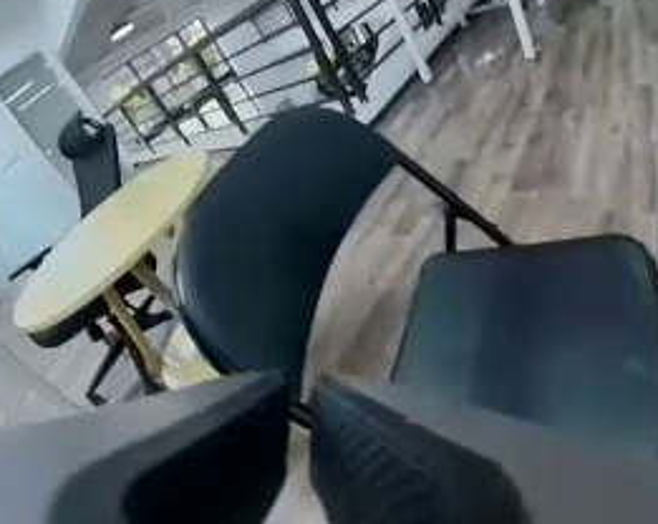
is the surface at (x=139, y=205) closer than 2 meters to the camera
yes
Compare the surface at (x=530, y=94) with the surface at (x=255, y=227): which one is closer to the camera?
the surface at (x=255, y=227)
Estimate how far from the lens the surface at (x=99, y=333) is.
1.46 meters
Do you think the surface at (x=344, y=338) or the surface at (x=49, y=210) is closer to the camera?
the surface at (x=344, y=338)
